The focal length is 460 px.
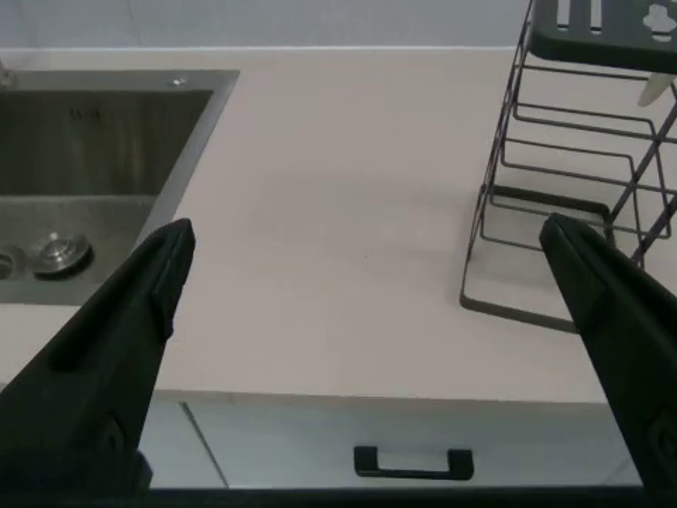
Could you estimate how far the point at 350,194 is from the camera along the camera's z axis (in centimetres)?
44.0

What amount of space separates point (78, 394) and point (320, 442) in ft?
1.042

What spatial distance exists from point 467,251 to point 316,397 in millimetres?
177

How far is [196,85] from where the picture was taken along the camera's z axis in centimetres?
60.1

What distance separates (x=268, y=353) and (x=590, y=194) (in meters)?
0.337

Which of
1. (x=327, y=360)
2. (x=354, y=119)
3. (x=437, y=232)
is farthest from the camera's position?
(x=354, y=119)

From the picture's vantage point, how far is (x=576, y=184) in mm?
445

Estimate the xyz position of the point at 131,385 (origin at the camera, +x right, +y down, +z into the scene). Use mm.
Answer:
(-40, 26, 87)

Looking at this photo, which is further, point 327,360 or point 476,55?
point 476,55

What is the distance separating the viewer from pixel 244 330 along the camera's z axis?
0.332 m

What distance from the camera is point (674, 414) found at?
0.077m

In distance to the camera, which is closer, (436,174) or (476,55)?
(436,174)

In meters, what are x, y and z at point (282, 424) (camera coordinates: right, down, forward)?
(-0.042, 0.128, 0.340)

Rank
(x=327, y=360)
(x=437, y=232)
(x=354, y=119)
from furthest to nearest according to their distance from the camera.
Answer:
(x=354, y=119) > (x=437, y=232) > (x=327, y=360)

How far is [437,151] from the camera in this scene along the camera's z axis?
48.9 centimetres

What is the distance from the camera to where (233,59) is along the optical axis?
2.161 ft

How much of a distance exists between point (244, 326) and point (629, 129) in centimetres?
48.1

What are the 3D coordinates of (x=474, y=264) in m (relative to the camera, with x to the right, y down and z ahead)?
(0.111, 0.009, 0.372)

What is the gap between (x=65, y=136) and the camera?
0.645 m

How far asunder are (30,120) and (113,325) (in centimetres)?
70.0

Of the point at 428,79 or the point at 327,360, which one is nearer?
the point at 327,360

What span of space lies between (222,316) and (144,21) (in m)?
0.562

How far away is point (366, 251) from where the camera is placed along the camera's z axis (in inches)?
15.16
